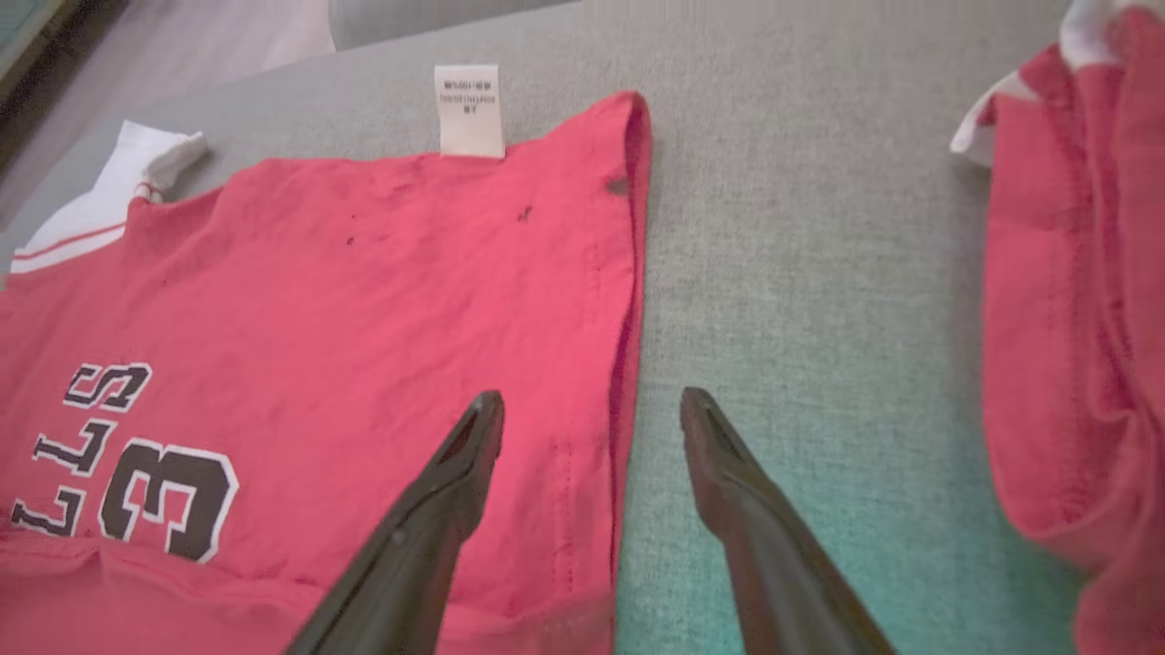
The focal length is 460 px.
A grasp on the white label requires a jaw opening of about 2.7 centimetres.
